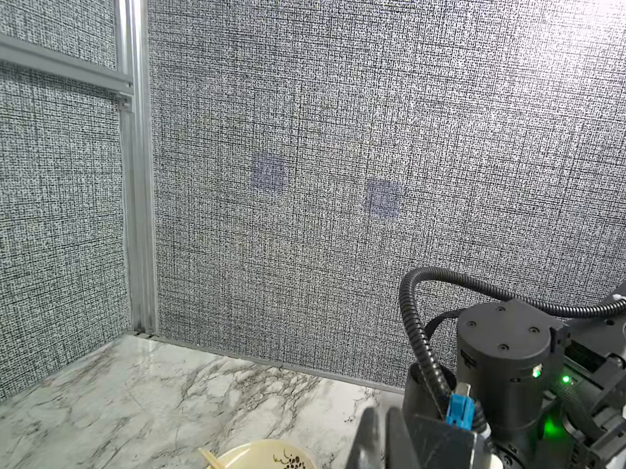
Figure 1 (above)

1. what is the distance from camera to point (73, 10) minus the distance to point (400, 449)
~521 mm
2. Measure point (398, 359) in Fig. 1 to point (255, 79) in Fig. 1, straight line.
~583 mm
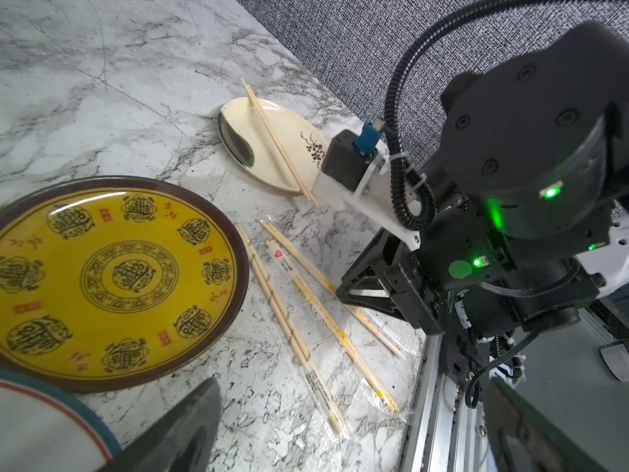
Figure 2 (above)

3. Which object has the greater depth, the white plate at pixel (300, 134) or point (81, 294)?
the white plate at pixel (300, 134)
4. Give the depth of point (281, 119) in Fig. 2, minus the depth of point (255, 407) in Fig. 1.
-138 mm
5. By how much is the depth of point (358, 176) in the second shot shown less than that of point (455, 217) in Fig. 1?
370 mm
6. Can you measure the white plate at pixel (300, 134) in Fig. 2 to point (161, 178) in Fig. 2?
~194 mm
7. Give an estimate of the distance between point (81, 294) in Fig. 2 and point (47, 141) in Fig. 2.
~124 mm
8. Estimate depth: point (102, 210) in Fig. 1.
~683 mm
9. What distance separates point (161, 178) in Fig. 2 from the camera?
~256 mm
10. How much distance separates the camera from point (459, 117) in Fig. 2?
~103 mm
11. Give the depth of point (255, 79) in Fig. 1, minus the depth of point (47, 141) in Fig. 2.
386 mm
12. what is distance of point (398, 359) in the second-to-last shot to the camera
~628 mm
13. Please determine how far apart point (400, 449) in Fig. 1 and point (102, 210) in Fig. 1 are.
~738 mm
